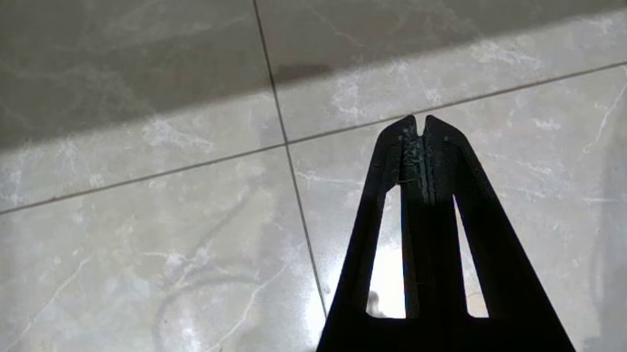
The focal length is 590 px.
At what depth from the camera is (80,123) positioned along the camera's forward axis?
76.5 cm

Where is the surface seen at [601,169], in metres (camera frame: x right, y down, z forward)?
(0.349, -0.008, 0.691)

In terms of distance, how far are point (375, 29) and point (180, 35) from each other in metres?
0.255

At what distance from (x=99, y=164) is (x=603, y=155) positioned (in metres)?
0.617

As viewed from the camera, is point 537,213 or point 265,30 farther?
point 265,30

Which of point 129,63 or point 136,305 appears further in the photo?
point 129,63

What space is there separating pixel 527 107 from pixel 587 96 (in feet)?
0.262

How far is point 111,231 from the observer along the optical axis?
72.3cm

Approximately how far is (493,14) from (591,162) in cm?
23.2

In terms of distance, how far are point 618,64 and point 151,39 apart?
1.990 ft

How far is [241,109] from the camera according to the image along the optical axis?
2.470 feet

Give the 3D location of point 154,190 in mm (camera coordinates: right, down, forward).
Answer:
(-191, 18, 732)

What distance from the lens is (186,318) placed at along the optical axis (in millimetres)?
687

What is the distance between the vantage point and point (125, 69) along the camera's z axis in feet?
2.562

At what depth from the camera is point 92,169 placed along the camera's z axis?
746 mm

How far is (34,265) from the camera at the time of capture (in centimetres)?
72.0

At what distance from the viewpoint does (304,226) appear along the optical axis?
70.5cm

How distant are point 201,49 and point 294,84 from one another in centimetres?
13.1

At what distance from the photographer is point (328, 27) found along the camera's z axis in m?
0.776

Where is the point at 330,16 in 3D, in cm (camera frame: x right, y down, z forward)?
(2.2, -21.1, 78.0)

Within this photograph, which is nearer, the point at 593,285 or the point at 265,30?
the point at 593,285
